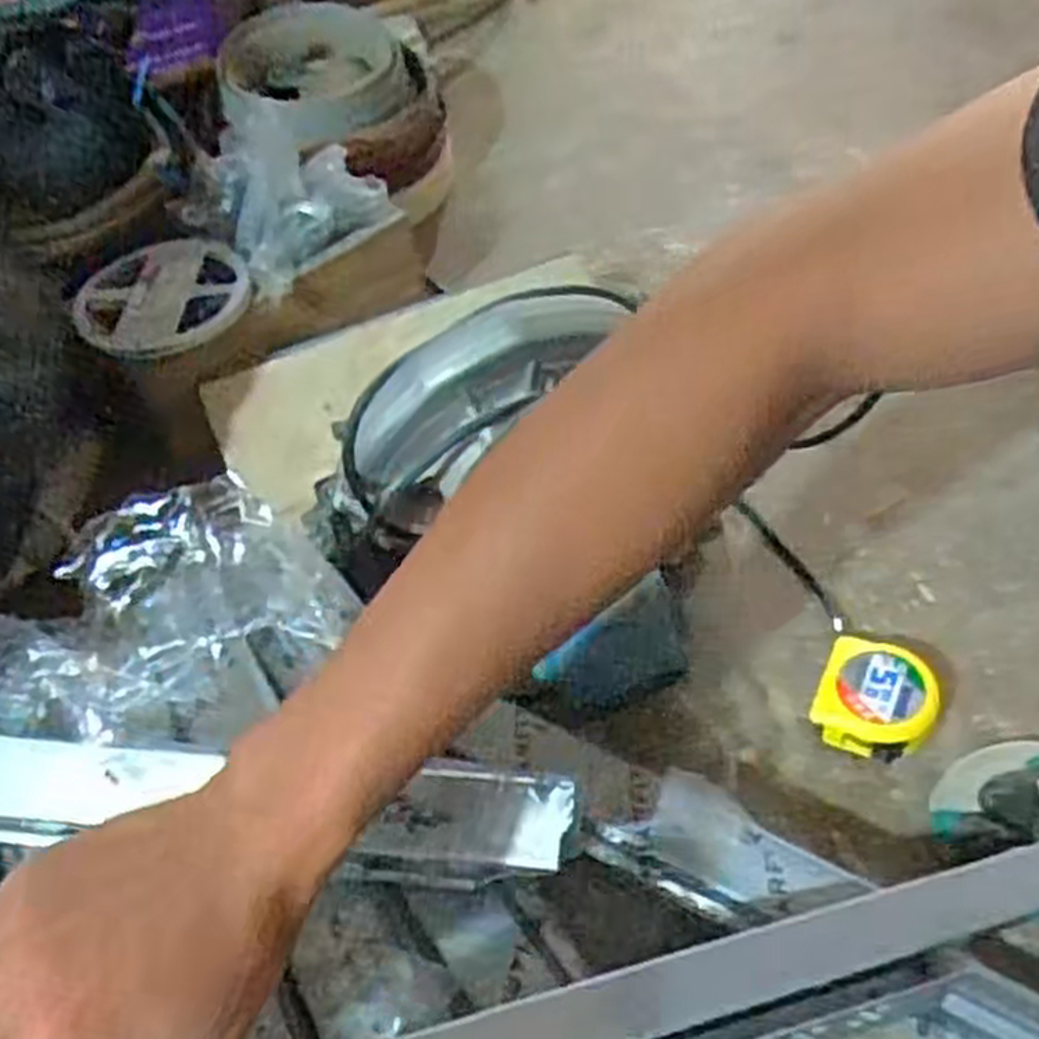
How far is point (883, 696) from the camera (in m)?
0.603
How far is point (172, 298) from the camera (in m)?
0.781
